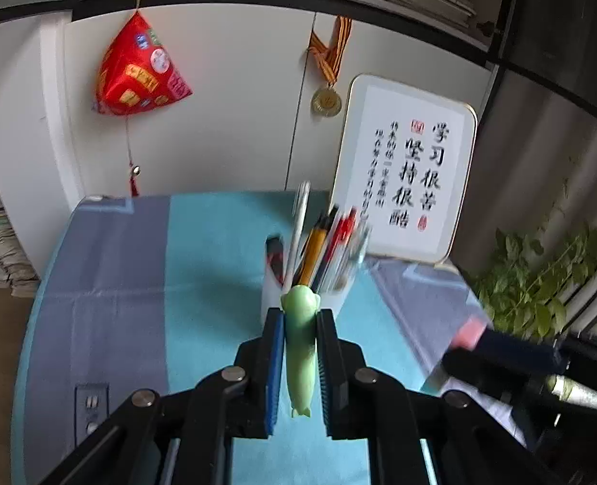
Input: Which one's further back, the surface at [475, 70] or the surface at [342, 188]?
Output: the surface at [475, 70]
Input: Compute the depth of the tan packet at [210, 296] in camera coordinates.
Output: I can't tell, because I don't see any tan packet.
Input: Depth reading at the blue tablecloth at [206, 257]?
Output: approximately 34.8 centimeters
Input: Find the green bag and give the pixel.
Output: I can't tell, because I don't see any green bag.
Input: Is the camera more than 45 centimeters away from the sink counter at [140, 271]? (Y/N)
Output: I can't answer that: there isn't a sink counter in the photo.
